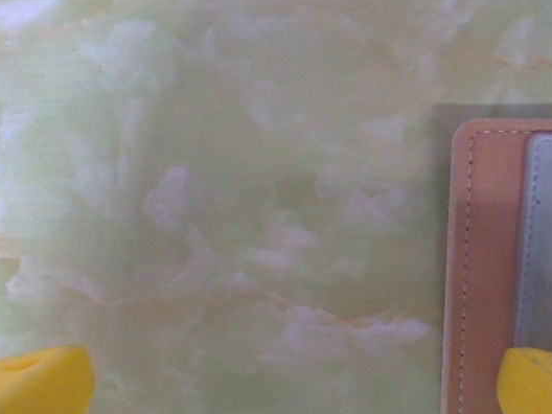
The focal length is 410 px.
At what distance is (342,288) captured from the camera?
99mm

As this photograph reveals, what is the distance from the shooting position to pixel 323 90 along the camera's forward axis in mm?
101

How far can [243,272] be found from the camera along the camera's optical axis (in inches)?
3.97

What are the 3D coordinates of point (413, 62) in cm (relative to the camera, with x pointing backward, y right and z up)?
(-9.9, 3.4, 3.5)

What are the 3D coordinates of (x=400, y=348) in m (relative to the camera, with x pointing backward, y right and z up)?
(-0.098, 0.030, -0.034)

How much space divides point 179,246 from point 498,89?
0.087m

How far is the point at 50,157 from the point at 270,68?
0.059 meters

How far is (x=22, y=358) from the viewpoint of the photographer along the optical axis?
82 mm

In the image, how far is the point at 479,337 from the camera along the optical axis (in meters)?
0.095

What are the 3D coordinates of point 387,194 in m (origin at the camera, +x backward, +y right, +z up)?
(-0.099, 0.027, 0.003)

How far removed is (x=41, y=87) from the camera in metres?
0.105

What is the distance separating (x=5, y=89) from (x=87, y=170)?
0.030 meters

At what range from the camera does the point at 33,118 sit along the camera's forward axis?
105 mm

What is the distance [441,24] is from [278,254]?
69 millimetres

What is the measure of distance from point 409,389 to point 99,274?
0.081 metres

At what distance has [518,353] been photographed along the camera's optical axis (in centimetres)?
8.3

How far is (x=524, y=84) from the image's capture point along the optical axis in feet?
0.320

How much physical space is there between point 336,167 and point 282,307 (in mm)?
37
